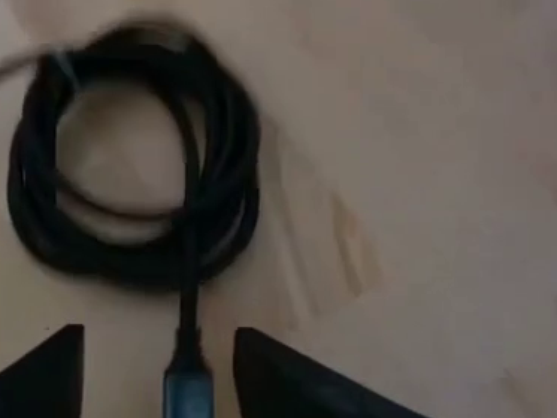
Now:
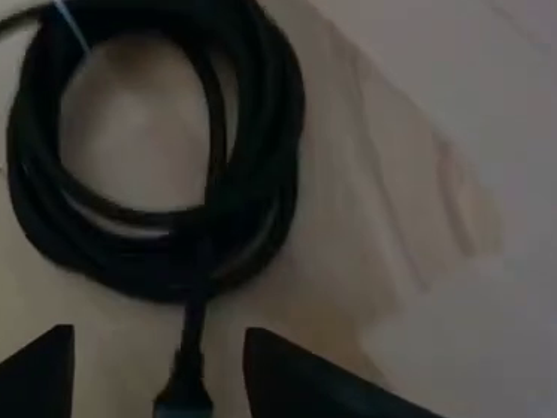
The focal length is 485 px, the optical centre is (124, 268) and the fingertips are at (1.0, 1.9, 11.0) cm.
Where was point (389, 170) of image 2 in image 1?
[297, 219]
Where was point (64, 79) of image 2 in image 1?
[57, 114]
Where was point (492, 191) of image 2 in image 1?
[375, 242]
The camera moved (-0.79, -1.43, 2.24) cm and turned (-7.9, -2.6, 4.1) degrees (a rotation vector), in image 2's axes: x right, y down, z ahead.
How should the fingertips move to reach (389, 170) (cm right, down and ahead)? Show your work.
In image 1: (297, 219)
Lens distortion: small
With the camera's turn undone = (297, 219) rotated by (7.9, 2.6, -4.1) degrees = (321, 135)
Parallax in x = 321 - 389 = -68 px
Pixels from centre = 321 - 124 = 197 px
Depth = (focal length * move right - pixels from centre * move ahead) / parallax = (485 * (-0.79) - 197 * 2.24) / (-68) = (-383.15 - 441.28) / (-68) = -824.43 / (-68) = 12.1 cm
Right of the camera = (x - centre x) * depth / focal length = (389 - 124) * 12.1 / 485 = 6.6 cm
Down from the camera = (y - centre y) * depth / focal length = (170 - 268) * 12.1 / 485 = -2.4 cm
From the fingertips = (right, down, depth) - fingertips = (6.6, -2.4, 12.1) - (1.0, 1.9, 11.0) = (5.6, -4.3, 1.1) cm
Would closing now pinch that exact spot? no
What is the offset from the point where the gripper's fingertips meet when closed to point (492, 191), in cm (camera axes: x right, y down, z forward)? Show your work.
In image 1: (375, 242)
Lens distortion: small
With the camera's turn undone = (375, 242) rotated by (7.9, 2.6, -4.1) degrees = (404, 153)
Parallax in x = 404 - 492 = -88 px
Pixels from centre = 404 - 124 = 280 px
Depth = (focal length * move right - pixels from centre * move ahead) / parallax = (485 * (-0.79) - 280 * 2.24) / (-88) = (-383.15 - 627.2) / (-88) = -1010.35 / (-88) = 11.5 cm
Right of the camera = (x - centre x) * depth / focal length = (492 - 124) * 11.5 / 485 = 8.7 cm
Down from the camera = (y - centre y) * depth / focal length = (191 - 268) * 11.5 / 485 = -1.8 cm
From the fingertips = (right, down, depth) - fingertips = (8.7, -1.8, 11.5) - (1.0, 1.9, 11.0) = (7.7, -3.7, 0.5) cm
Would closing now pinch that exact spot? no
